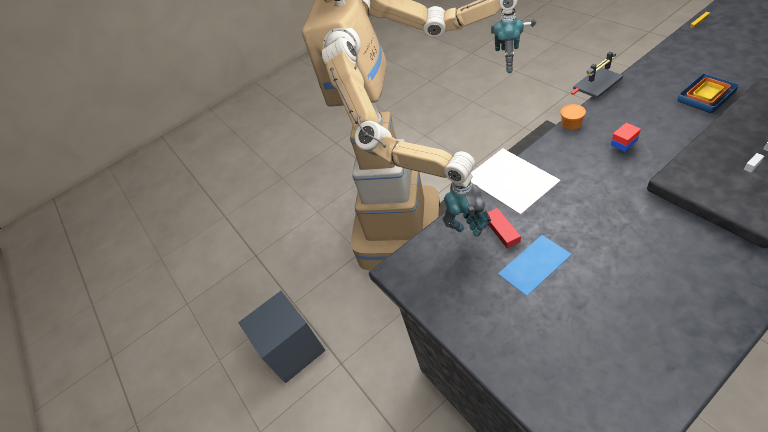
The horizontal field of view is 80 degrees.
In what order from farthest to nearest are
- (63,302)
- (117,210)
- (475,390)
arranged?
(117,210), (63,302), (475,390)

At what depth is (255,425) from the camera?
227.3cm

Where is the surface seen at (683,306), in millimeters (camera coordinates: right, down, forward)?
(863, 261, 1324)

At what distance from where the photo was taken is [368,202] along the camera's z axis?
2.427 m

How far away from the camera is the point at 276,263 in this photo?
2.919 metres

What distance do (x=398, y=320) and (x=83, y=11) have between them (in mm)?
3165

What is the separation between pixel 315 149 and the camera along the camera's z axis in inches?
141.29

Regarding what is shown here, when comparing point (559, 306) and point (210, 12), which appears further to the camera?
point (210, 12)

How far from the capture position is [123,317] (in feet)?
9.449

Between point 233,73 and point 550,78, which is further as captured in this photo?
point 233,73

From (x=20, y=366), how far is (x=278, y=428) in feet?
5.690

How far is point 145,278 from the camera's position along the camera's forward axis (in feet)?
10.033

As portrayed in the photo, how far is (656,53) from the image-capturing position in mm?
2087

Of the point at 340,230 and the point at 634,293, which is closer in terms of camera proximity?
the point at 634,293

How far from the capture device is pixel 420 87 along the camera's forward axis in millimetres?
3849

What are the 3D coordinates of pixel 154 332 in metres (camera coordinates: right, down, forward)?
(-1.378, 0.700, 2.759)

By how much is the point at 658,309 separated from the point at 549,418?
46.4 cm

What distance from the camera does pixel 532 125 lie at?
129.11 inches

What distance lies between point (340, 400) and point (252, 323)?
57.9cm

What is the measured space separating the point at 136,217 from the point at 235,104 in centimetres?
138.9

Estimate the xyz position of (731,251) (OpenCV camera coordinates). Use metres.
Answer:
(1.061, 0.108, 1.403)

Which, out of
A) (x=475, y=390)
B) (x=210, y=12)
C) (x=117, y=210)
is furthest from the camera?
(x=210, y=12)

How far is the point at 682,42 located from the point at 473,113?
155.2 centimetres
